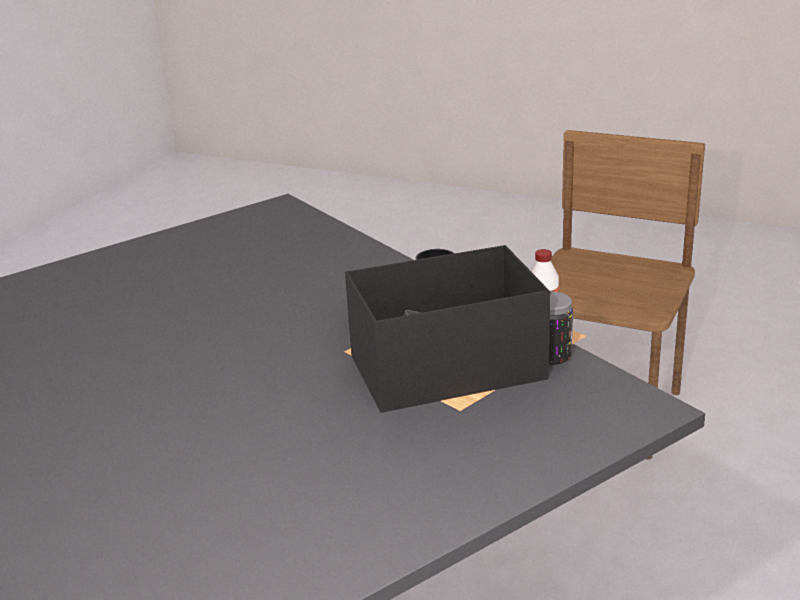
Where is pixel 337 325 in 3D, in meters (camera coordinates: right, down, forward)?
(-0.120, 0.049, 2.014)

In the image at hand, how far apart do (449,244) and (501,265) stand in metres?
2.659

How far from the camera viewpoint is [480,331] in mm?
1722

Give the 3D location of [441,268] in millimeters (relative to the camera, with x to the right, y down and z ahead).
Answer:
(74, -56, 1877)

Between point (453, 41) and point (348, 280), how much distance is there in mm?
3280

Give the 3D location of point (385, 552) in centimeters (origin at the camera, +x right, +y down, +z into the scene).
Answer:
(-2.0, 34.4, 142.8)

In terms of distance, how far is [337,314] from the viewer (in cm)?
205.5

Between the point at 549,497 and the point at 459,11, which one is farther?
the point at 459,11

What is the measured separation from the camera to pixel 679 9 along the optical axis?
14.309 feet

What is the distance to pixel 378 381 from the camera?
5.602ft

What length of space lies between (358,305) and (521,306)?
0.272 m

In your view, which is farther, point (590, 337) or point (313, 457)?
point (590, 337)

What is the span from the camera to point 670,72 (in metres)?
4.490

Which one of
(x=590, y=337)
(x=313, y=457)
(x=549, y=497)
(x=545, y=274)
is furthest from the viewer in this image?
(x=590, y=337)

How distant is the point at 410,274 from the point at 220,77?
12.923 feet

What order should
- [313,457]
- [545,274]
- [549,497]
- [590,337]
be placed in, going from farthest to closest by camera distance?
[590,337]
[545,274]
[313,457]
[549,497]

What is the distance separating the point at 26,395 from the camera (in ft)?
6.031

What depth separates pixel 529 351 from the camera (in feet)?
5.799

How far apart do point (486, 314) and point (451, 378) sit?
4.94 inches

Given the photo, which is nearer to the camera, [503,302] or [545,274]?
[503,302]

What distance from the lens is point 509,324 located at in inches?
68.21

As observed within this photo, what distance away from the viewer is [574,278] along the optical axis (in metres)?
3.176

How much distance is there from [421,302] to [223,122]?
3.983 meters
